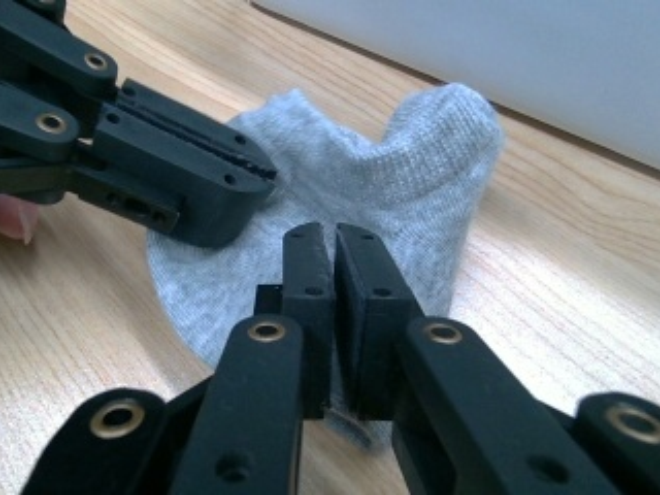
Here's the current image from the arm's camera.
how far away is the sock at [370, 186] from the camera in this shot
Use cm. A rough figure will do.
10 centimetres

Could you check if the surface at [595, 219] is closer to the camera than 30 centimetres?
yes

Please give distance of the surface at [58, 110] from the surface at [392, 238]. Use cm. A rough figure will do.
7 centimetres

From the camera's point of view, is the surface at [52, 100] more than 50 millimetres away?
yes

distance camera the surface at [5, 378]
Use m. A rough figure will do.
0.11 metres

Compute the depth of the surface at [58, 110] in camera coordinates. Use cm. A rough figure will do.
8 centimetres

